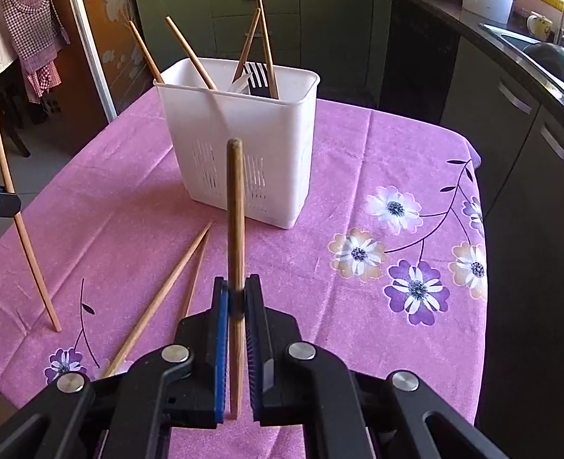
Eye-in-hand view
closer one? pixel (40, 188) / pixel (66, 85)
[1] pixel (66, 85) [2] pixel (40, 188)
[1] pixel (66, 85)

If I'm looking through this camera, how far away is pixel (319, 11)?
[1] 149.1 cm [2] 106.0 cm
[1] 149.1 cm

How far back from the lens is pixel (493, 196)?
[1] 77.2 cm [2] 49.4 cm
[1] 77.2 cm

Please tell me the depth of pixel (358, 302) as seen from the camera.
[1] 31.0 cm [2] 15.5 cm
[1] 31.0 cm

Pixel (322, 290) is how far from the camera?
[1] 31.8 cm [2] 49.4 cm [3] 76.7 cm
[1] 31.8 cm

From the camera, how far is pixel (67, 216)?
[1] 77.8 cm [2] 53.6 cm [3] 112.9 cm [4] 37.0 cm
[4] 37.0 cm

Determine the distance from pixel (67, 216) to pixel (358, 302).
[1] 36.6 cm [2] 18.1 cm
[1] 36.6 cm

